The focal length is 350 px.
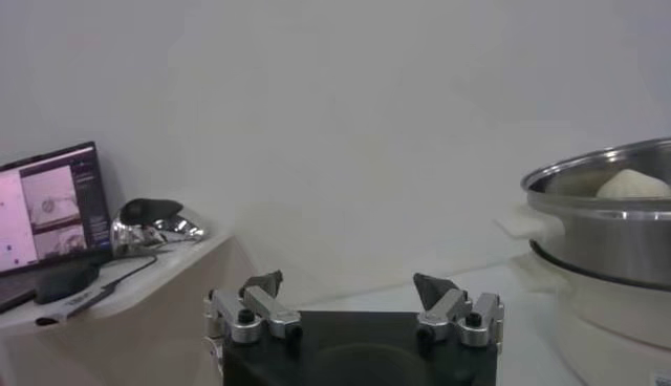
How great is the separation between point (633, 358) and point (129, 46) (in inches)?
34.01

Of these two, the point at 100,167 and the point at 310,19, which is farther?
the point at 100,167

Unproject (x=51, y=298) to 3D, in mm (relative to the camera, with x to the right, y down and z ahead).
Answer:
(-383, 134, 463)

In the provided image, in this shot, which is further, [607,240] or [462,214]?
[462,214]

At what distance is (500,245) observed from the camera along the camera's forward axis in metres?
0.66

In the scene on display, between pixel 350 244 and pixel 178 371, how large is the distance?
494 millimetres

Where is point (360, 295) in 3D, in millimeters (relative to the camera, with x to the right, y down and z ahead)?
(49, 192, 688)

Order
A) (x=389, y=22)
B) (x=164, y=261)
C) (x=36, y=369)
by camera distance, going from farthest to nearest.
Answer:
(x=36, y=369)
(x=389, y=22)
(x=164, y=261)

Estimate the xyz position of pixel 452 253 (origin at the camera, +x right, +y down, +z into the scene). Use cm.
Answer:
(22.5, 10.5, 66.5)

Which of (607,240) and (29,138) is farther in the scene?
(29,138)

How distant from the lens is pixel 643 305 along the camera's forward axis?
0.27 metres

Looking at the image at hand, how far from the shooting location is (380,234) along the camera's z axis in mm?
672

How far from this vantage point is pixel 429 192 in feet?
2.13

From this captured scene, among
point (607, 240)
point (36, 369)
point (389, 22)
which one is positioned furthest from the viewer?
point (36, 369)

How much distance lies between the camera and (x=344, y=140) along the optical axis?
2.130 ft

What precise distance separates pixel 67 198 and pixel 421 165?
2.290 ft

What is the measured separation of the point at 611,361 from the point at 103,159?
85.4cm

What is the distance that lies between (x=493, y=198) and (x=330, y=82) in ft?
1.22

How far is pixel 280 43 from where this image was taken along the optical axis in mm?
634

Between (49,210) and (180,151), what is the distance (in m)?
0.29

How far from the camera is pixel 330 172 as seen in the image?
66.1 cm

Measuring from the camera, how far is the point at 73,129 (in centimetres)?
69.6

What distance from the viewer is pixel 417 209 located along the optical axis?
0.66m
